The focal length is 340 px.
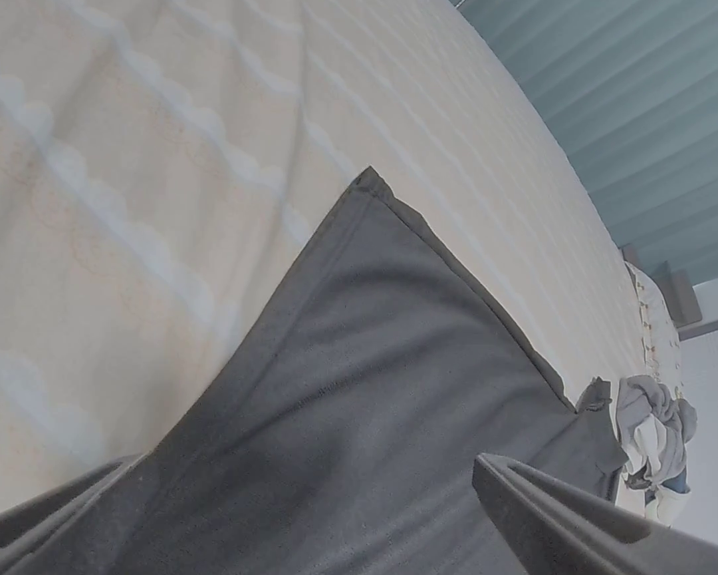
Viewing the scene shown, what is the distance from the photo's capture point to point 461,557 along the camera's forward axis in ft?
0.633

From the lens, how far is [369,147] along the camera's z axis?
0.272 metres

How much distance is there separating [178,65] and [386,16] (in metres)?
0.416

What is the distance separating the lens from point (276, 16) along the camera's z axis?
0.258 meters

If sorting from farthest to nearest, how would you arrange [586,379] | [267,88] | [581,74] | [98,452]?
[581,74], [586,379], [267,88], [98,452]

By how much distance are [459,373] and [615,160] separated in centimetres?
161.5

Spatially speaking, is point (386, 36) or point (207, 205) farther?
point (386, 36)

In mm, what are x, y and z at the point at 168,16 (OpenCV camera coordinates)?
(-126, -192, 180)

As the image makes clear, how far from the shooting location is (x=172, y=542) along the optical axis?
0.099 meters

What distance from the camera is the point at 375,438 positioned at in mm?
178

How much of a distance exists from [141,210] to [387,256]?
14.9 centimetres

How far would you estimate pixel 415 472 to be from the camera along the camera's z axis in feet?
0.619

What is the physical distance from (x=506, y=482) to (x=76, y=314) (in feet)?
0.512

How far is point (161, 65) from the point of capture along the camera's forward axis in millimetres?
165

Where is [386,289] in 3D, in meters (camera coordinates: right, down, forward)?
(0.017, 0.001, 0.217)

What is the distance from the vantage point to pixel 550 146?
3.065ft

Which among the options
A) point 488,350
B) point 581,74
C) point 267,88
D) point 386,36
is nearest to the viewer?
point 267,88

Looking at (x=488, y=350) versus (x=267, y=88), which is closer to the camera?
(x=267, y=88)

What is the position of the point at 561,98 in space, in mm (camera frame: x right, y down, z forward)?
(857, -775, 1241)

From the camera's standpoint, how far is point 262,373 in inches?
5.79

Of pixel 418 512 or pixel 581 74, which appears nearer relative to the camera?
pixel 418 512

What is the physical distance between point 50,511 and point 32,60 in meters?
0.210

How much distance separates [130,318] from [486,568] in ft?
0.937
